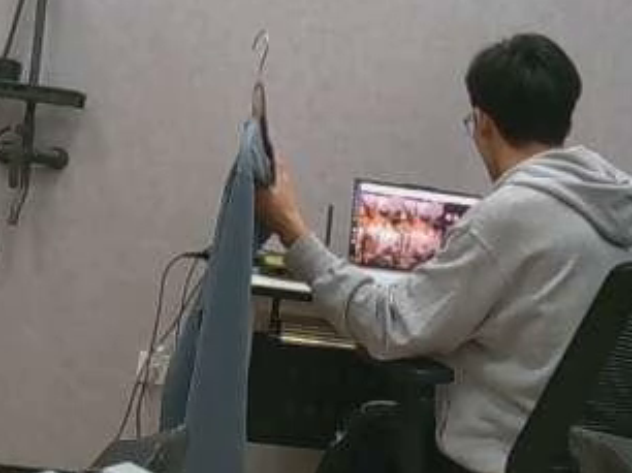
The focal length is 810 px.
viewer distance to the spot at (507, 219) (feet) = 4.1
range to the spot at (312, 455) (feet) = 7.4
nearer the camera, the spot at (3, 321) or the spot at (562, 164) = spot at (562, 164)
